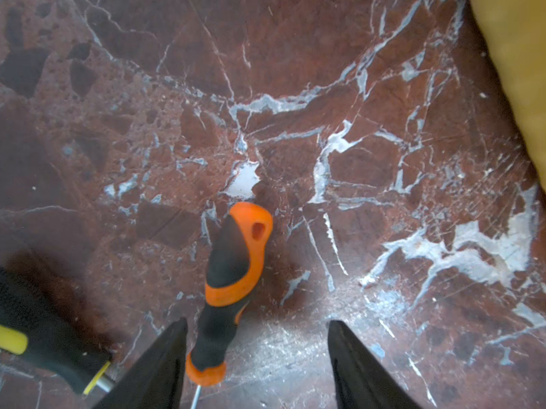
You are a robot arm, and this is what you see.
fingers to the orange-and-black-handled screwdriver at pixel (235, 267) forward along the gripper's axis: 0.5 in
the orange-and-black-handled screwdriver at pixel (235, 267) offset above or below gripper aim (wrist camera): up 0.9 in
fingertip-to-orange-and-black-handled screwdriver at pixel (235, 267) lateral offset: left 0.3 in
